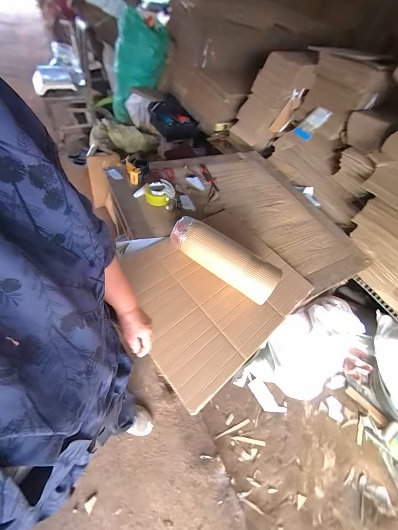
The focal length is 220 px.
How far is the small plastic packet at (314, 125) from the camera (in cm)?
116.8
